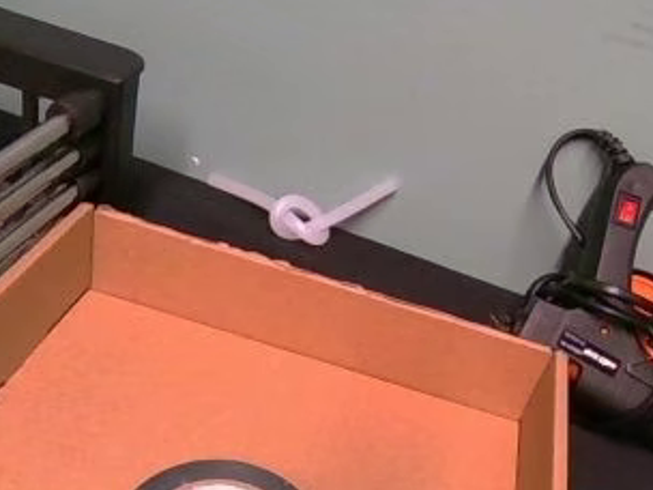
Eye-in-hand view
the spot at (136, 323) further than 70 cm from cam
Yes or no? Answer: No
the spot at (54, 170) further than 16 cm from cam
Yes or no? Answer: Yes
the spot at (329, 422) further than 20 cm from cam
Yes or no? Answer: Yes
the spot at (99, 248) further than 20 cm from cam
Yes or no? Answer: Yes
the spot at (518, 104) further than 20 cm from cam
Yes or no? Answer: Yes
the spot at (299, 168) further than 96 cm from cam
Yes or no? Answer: No
